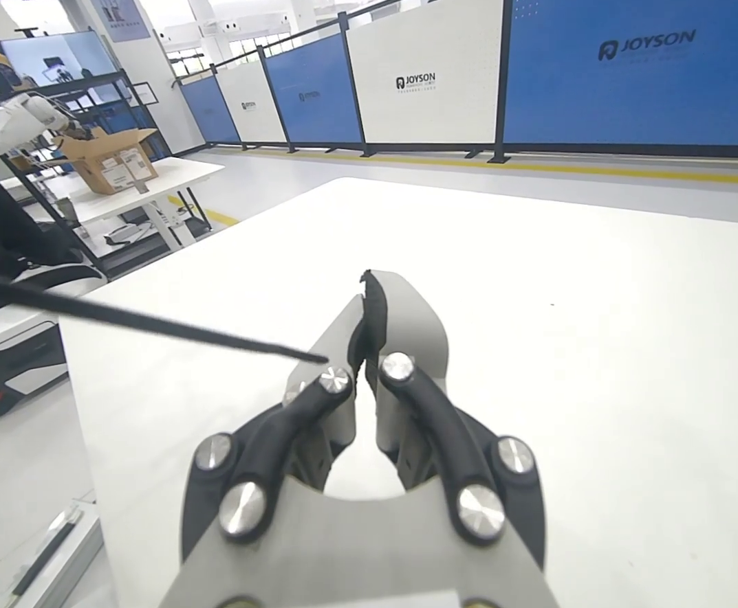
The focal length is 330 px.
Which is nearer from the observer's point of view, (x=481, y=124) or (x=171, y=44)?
(x=481, y=124)

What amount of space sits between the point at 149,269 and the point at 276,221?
0.718 ft

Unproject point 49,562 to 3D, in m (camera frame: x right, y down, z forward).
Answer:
(-0.791, 0.641, 0.770)

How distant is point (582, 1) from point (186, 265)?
7.410 ft

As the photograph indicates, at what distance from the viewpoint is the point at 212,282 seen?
0.435 metres

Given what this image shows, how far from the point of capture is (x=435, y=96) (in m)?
2.262

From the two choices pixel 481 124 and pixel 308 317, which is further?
pixel 481 124

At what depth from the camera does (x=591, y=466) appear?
0.185 metres

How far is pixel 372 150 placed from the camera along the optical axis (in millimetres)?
2889

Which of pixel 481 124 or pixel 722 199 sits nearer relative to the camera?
pixel 722 199

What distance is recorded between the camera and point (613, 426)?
19.9 cm

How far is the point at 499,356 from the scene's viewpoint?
256 millimetres

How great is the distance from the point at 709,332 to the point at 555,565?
8.45 inches

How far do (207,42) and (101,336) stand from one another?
5886mm

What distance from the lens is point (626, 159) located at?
70.34 inches

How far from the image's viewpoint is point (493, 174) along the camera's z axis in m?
1.982

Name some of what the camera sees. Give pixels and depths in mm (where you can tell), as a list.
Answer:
- black zip tie (135, 317)
- white table (614, 378): 223 mm

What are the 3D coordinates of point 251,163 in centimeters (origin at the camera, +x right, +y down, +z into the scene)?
(-123.9, -150.7, 330.6)
